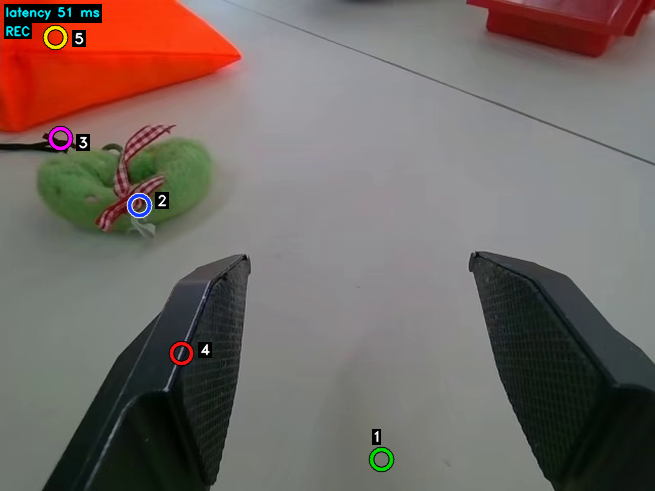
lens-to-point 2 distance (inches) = 6.7
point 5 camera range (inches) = 9.1
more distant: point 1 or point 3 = point 3
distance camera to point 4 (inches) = 2.4
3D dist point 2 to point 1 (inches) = 5.3
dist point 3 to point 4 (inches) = 9.6
